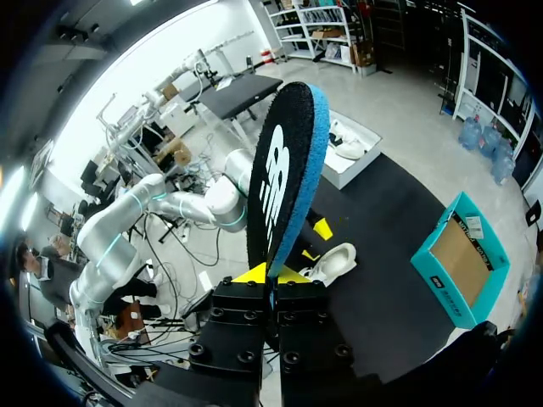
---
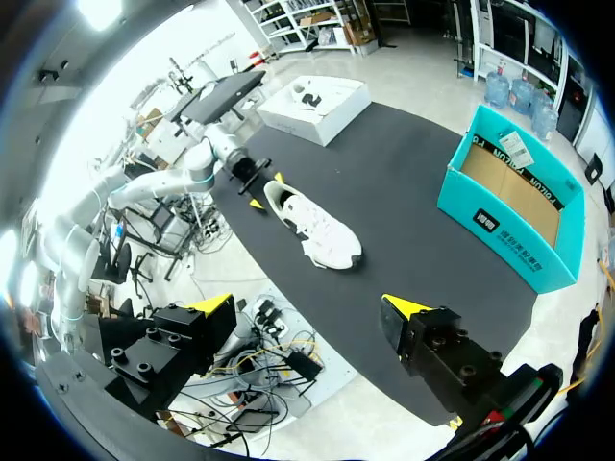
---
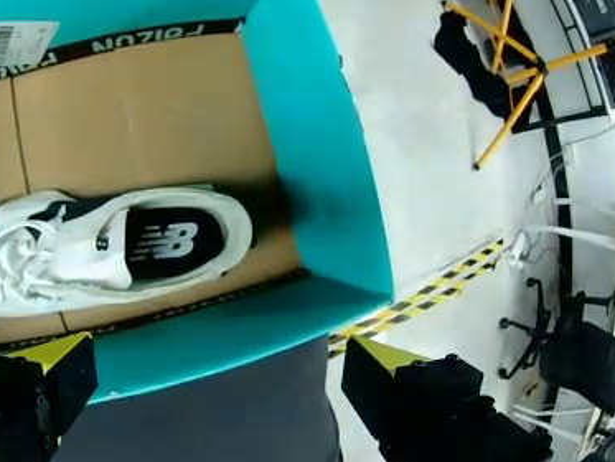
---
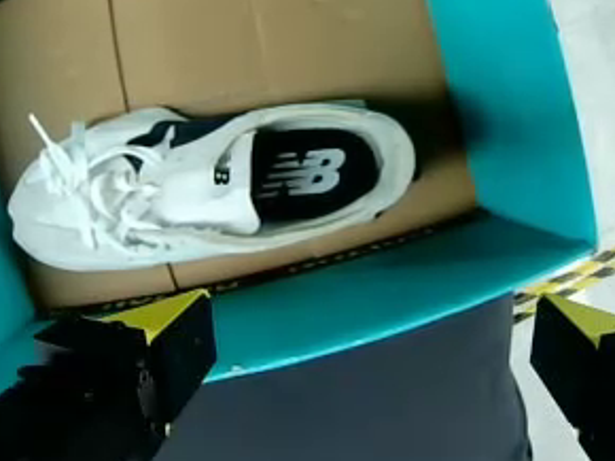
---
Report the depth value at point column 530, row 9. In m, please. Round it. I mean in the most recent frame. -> 0.19 m
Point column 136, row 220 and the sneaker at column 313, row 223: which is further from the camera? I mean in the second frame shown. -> point column 136, row 220
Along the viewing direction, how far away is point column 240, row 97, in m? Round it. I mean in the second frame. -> 1.37 m
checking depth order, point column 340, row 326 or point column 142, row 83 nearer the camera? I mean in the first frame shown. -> point column 340, row 326
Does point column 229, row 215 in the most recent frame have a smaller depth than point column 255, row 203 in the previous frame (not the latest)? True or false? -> true
